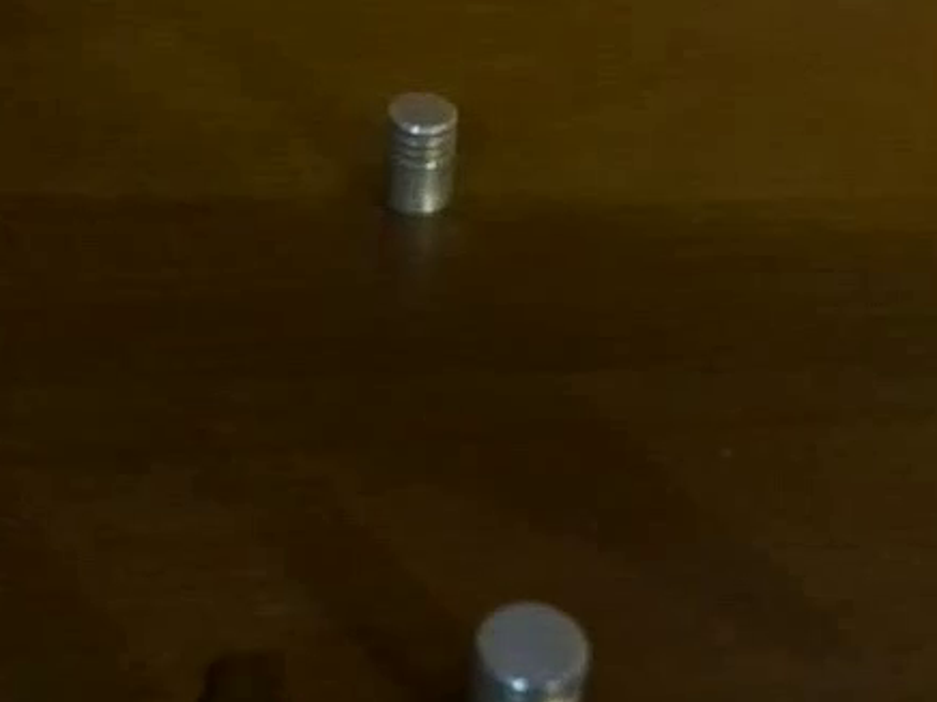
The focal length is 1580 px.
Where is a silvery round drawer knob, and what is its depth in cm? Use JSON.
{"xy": [527, 694], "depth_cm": 16.2}
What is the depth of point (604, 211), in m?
0.264
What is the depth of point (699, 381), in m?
0.227
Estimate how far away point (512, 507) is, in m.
0.204
